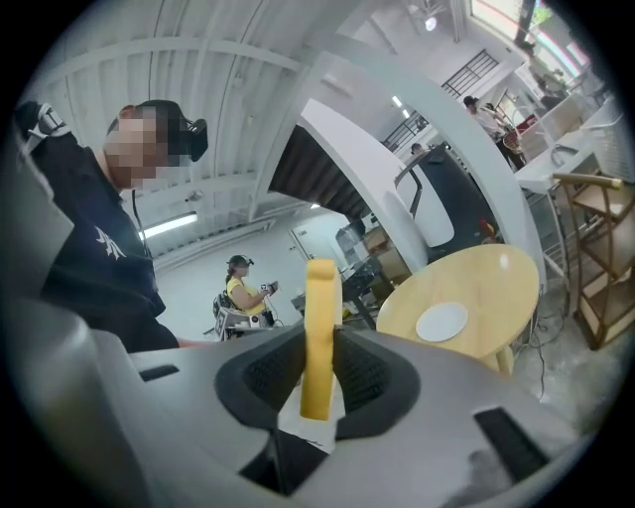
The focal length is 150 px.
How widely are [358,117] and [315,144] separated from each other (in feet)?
10.49

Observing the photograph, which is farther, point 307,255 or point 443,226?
point 307,255

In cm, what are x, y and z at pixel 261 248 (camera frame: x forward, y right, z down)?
(334.4, -131.9, -12.3)

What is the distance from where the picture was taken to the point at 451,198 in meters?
0.92

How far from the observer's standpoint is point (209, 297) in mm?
2467

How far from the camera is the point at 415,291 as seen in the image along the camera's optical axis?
0.53m

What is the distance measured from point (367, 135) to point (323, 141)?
80.20 inches

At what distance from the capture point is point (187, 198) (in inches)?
63.35

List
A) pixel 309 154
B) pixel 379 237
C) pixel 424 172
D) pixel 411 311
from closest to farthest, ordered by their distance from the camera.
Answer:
1. pixel 411 311
2. pixel 424 172
3. pixel 379 237
4. pixel 309 154

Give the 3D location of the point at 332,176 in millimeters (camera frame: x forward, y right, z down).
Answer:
(2371, 242, -1317)

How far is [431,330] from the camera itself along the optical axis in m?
0.30

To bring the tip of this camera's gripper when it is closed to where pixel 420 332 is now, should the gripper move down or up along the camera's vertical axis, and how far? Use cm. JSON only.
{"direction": "down", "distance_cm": 15.4}

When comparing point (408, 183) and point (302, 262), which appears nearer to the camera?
point (408, 183)

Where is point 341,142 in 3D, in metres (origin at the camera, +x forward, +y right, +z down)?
(1.453, 0.261, -1.253)

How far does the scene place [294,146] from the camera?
1.85 metres

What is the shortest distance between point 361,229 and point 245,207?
2.11m

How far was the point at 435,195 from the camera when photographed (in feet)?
3.32

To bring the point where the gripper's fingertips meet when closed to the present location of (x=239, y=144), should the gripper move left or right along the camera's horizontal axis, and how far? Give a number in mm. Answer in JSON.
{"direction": "left", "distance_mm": 959}

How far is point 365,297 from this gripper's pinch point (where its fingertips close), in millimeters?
1694

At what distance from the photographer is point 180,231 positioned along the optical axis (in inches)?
80.63

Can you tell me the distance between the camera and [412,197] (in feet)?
3.91

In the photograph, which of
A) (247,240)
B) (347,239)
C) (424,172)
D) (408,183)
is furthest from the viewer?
(247,240)

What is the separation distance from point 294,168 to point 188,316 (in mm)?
3226

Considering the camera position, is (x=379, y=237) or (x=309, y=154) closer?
(x=379, y=237)

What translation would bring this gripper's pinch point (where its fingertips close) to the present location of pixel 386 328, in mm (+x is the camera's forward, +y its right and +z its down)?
(341, 234, 198)

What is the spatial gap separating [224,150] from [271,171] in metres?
0.70

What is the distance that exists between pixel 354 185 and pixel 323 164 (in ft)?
3.93
